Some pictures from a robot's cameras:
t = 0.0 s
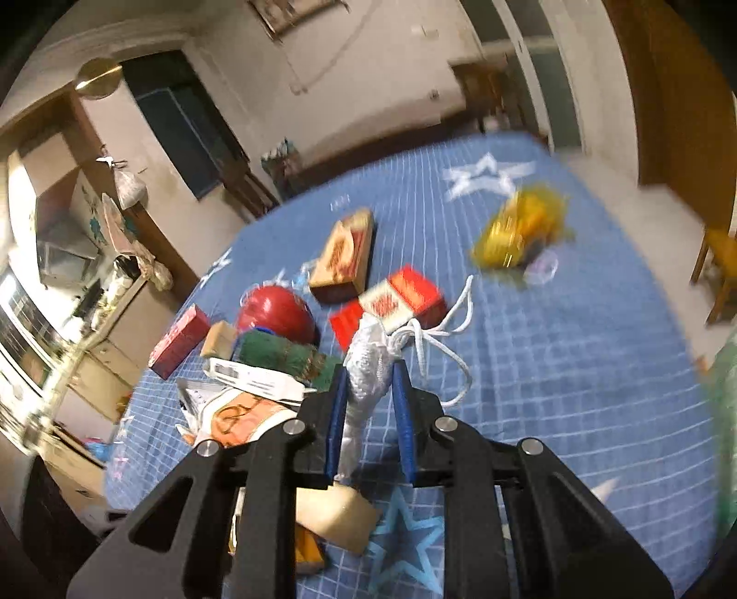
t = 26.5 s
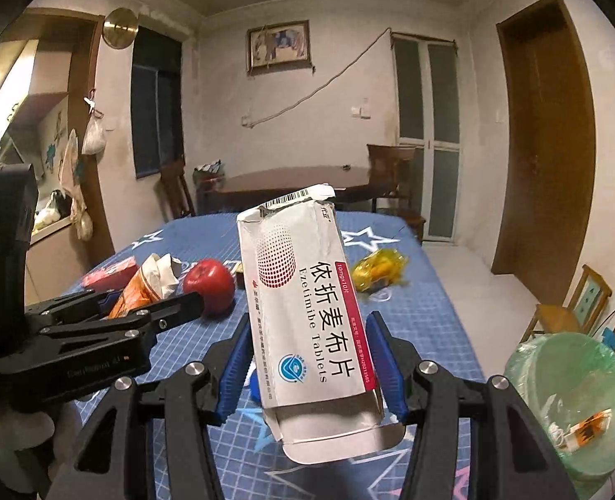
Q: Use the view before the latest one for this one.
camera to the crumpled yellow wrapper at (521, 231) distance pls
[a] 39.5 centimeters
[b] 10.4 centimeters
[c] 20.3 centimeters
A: c
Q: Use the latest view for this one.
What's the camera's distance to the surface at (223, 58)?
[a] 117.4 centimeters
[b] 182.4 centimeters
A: b
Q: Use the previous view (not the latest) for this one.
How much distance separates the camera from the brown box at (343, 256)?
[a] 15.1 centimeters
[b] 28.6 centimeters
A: b
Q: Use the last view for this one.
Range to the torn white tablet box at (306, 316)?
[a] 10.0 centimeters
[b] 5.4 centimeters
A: a
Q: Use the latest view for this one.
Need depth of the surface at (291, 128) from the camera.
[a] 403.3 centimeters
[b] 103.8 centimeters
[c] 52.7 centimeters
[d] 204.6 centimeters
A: d
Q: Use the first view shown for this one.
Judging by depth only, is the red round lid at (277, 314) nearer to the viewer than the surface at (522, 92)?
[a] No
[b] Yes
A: b
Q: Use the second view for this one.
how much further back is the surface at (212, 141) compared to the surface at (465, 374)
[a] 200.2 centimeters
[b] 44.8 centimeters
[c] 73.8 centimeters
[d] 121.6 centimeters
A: a
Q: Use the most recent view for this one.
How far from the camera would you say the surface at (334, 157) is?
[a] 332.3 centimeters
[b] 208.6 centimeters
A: b
